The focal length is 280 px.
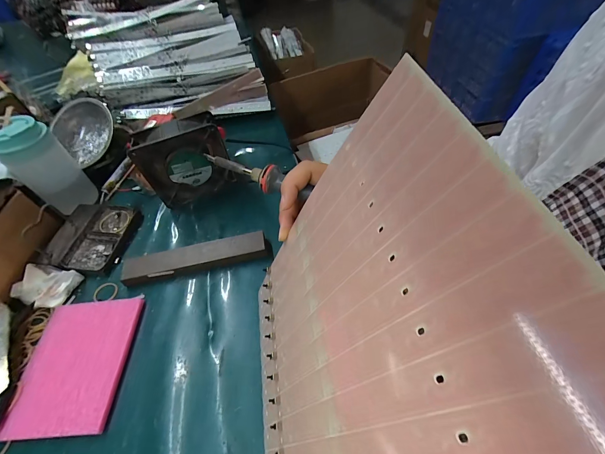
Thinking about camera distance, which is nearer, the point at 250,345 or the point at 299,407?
the point at 299,407

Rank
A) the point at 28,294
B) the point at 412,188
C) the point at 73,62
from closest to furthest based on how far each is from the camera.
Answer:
1. the point at 412,188
2. the point at 28,294
3. the point at 73,62

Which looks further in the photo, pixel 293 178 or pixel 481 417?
pixel 293 178

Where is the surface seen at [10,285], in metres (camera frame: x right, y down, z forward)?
(-0.383, 0.077, 0.370)

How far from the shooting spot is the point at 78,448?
0.27 metres

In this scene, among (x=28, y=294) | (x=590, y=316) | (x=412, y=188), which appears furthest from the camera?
(x=28, y=294)

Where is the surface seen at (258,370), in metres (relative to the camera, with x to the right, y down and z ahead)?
(-0.047, 0.151, 0.298)

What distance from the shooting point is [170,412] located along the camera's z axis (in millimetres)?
281

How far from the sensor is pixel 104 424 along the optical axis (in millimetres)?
278

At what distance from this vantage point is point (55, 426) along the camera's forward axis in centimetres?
27.5

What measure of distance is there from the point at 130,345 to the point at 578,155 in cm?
45.4

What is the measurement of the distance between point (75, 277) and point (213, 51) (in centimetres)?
49.0

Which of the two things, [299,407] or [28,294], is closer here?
[299,407]

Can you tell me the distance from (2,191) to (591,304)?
576 millimetres

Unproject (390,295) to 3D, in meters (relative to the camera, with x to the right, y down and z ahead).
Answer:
(0.041, 0.031, 0.130)

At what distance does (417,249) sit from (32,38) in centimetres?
158.1

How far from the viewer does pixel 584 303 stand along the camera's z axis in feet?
0.24

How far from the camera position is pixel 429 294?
0.11 m

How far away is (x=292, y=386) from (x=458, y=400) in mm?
141

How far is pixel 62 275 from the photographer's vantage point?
1.204ft

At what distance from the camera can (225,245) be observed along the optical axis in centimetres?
37.7

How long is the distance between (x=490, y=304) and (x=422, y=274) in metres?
0.03

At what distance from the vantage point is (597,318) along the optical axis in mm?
70
